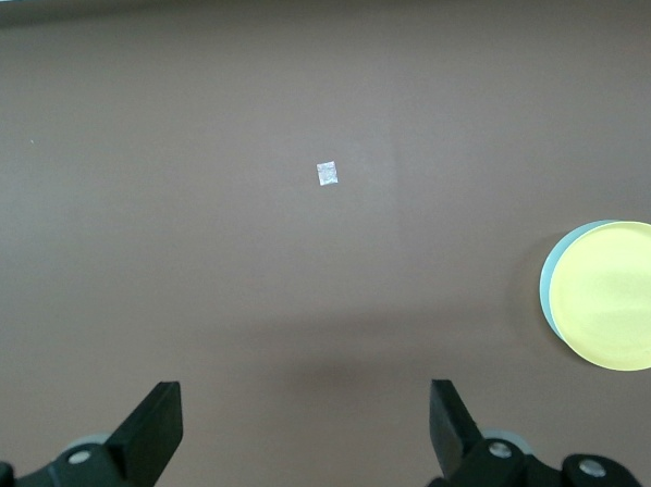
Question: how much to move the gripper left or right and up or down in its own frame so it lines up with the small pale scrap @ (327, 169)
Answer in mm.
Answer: right: 3; up: 109

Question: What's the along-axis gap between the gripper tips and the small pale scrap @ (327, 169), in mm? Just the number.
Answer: 411

